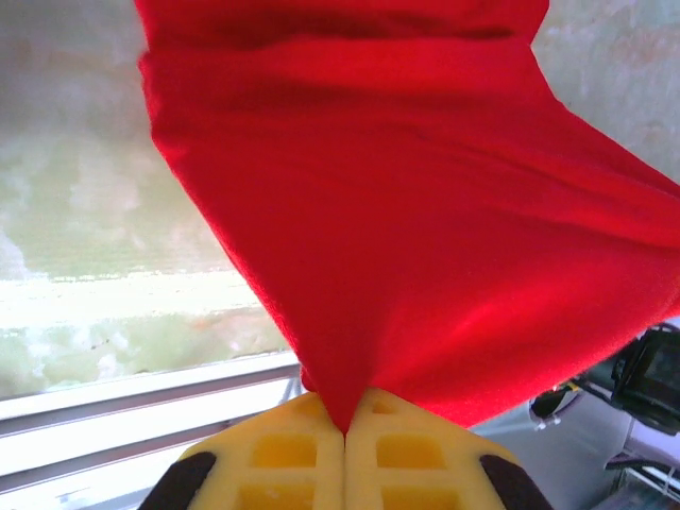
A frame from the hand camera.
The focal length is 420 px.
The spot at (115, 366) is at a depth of 20.9 cm.
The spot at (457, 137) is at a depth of 23.6 cm.
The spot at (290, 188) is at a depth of 19.3 cm.
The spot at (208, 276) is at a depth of 22.5 cm.
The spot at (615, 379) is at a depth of 40.2 cm.
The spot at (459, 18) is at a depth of 22.8 cm.
